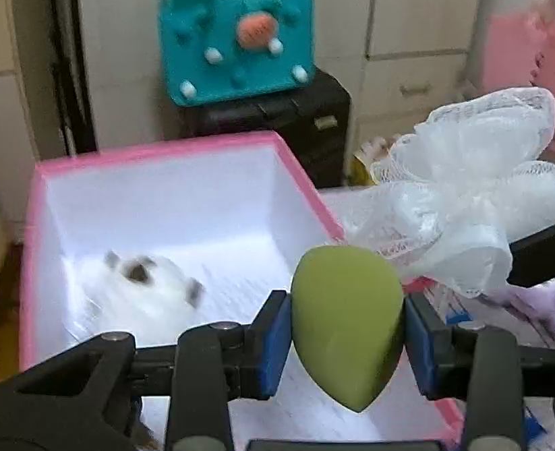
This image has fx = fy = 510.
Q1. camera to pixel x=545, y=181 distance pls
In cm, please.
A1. 14.4

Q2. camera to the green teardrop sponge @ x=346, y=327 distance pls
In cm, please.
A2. 13.9

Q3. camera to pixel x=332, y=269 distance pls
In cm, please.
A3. 14.7

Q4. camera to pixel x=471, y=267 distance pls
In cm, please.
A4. 14.7

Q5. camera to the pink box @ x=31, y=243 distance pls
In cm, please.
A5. 29.7

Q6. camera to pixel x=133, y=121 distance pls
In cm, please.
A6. 109.8

